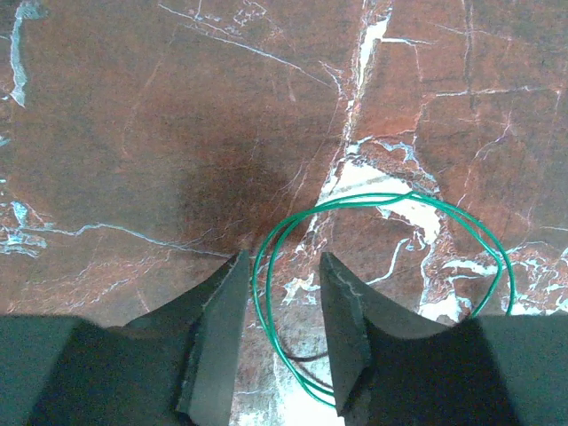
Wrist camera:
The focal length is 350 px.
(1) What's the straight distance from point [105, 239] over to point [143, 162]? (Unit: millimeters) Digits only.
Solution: 35
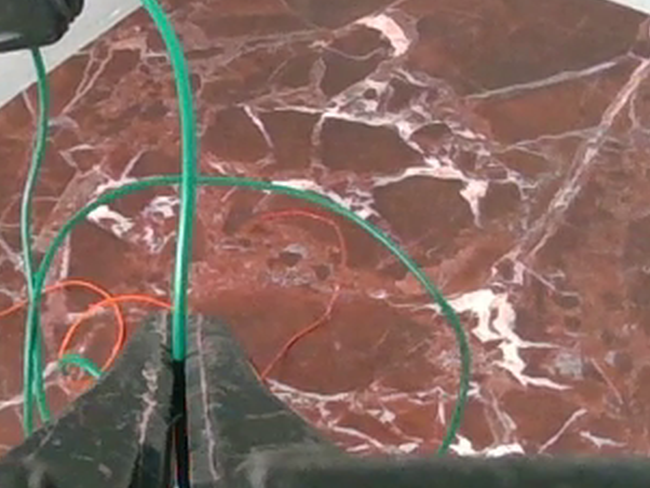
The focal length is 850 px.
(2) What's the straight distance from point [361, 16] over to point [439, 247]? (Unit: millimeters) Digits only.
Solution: 262
